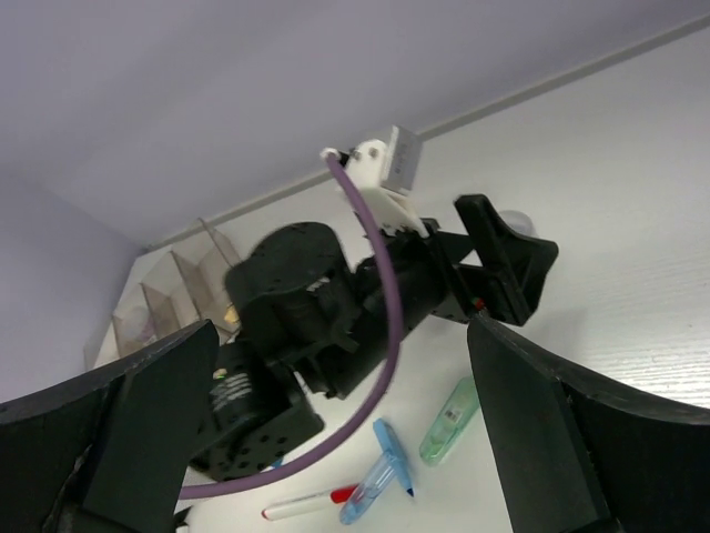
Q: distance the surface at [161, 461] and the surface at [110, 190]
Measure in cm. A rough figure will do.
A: 89 centimetres
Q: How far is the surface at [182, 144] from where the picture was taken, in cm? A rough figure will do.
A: 74 centimetres
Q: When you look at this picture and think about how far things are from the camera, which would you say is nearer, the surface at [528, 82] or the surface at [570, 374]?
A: the surface at [570, 374]
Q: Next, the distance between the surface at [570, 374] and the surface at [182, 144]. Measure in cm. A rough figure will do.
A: 77 centimetres
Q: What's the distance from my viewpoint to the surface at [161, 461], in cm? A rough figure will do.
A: 11 centimetres
